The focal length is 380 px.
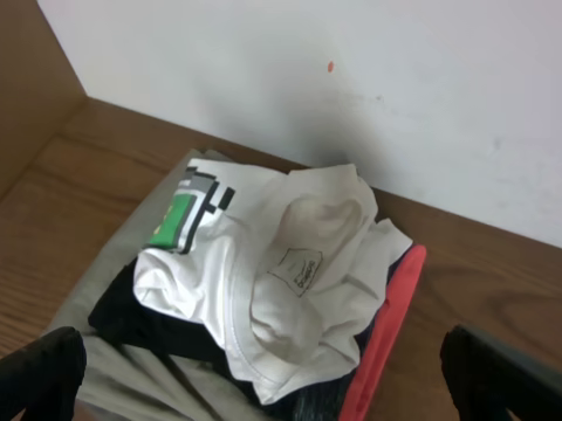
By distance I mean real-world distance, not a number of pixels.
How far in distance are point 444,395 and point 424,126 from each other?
0.913 ft

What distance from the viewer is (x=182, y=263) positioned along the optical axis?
0.336m

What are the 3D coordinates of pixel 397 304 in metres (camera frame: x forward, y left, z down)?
(0.359, -0.108, 0.088)

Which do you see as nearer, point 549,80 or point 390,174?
point 549,80

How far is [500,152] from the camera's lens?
393mm

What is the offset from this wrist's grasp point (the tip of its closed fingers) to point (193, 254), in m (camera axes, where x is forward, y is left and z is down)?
(0.246, 0.074, 0.006)

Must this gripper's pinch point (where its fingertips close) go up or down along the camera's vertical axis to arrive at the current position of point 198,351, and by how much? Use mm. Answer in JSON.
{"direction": "down", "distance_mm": 92}

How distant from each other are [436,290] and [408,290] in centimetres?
10.1

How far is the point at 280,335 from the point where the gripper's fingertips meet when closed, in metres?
0.228

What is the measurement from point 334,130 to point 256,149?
12.6 cm

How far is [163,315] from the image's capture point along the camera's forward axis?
0.342 meters

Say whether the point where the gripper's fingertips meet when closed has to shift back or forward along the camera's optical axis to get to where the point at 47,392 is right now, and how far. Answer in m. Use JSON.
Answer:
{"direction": "back", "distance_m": 0.017}

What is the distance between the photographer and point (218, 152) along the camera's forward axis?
0.524 m

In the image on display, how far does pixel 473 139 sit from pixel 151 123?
414mm

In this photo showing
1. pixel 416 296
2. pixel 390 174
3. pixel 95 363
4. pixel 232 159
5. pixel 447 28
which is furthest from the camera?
pixel 232 159

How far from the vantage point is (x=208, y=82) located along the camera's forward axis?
17.68 inches

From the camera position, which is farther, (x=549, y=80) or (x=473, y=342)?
(x=549, y=80)

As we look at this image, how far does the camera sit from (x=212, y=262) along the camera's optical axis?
325mm

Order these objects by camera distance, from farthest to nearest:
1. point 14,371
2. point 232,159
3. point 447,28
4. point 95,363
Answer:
point 232,159 > point 95,363 > point 447,28 > point 14,371

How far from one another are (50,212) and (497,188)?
53.7 cm

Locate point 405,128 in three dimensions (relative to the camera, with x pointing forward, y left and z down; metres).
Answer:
(0.409, -0.132, -0.088)

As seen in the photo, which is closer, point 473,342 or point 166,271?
point 473,342

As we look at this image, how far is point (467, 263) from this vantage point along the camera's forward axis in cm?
46.7

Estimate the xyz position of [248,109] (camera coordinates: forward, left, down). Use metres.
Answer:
(0.466, 0.040, -0.124)

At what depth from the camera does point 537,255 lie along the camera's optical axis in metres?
0.477

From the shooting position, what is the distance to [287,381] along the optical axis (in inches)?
11.69

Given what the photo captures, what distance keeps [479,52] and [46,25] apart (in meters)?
0.479
